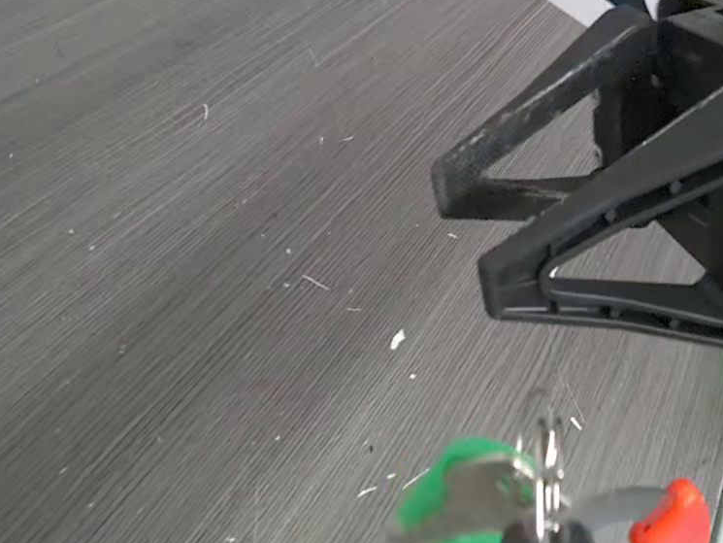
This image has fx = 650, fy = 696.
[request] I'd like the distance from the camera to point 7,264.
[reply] 38.6 centimeters
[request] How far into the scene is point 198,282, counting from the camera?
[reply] 39.4 centimeters
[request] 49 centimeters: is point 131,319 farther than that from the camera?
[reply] no
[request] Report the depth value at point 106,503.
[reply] 33.5 centimeters
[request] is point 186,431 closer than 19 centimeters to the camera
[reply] no
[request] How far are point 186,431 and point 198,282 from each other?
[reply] 7.8 centimeters
